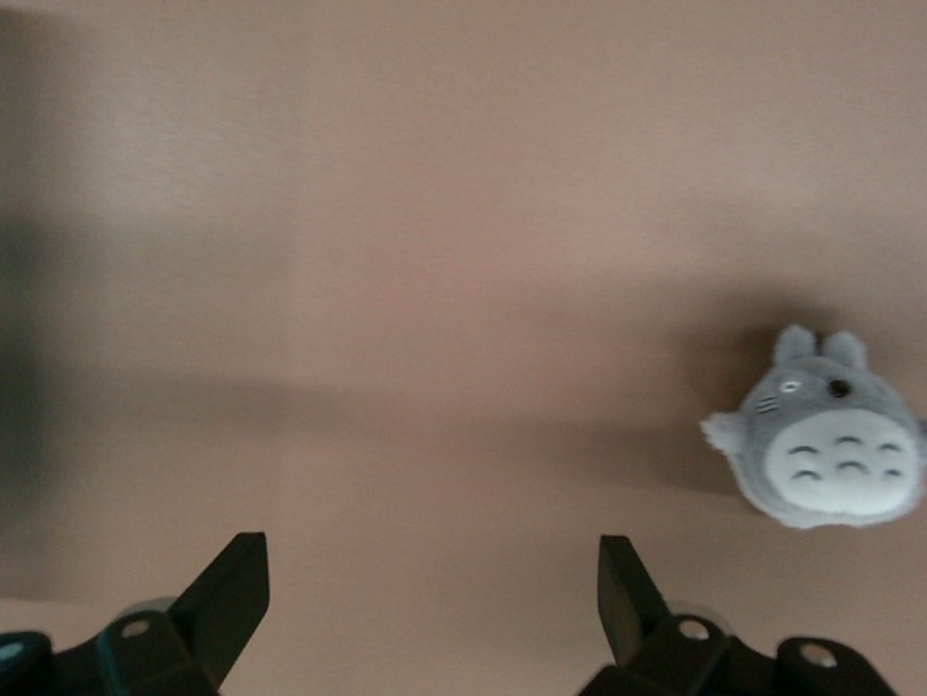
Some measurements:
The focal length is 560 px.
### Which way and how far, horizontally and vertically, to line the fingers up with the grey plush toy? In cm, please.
Just 19.2 cm to the right and 0.3 cm up.

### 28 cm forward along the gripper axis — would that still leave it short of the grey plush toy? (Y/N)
N

